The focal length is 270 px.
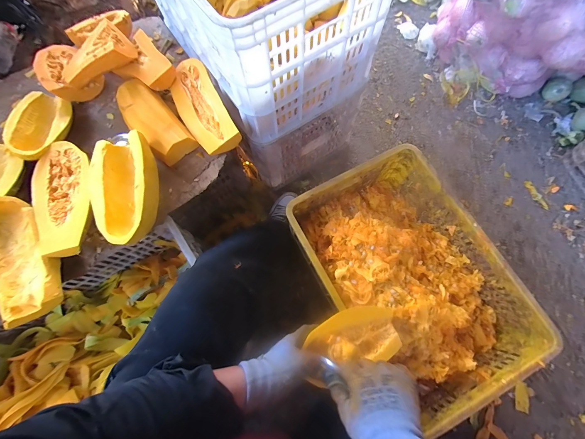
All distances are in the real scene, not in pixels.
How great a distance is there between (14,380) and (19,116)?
0.535 metres

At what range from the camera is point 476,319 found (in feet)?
2.058

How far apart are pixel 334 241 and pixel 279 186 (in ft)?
1.169

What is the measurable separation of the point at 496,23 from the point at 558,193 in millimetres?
580

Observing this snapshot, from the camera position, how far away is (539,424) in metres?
0.685

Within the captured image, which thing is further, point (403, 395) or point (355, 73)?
point (355, 73)

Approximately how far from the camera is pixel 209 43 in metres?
0.468

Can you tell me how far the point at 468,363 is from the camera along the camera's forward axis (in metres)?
0.524

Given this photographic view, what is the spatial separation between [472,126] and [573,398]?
84.6 centimetres

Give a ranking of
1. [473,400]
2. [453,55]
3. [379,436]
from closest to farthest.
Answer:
1. [379,436]
2. [473,400]
3. [453,55]

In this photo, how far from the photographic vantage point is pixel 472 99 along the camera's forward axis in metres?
0.973

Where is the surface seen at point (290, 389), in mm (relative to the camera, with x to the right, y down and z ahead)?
(-3, 239, 375)

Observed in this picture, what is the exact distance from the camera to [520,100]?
3.189 ft

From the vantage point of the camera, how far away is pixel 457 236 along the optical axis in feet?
2.054

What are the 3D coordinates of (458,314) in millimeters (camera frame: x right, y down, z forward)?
(348, 198, 557)

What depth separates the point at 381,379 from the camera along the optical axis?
34.8 cm

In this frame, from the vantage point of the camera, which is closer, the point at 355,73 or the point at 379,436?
the point at 379,436

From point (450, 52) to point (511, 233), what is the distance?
2.172 feet

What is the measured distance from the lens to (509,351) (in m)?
0.564

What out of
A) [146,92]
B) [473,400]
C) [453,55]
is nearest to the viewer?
[473,400]

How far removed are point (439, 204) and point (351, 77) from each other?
1.193ft

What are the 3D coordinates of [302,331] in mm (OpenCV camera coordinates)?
(16, 185, 441)

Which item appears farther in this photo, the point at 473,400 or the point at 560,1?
the point at 560,1
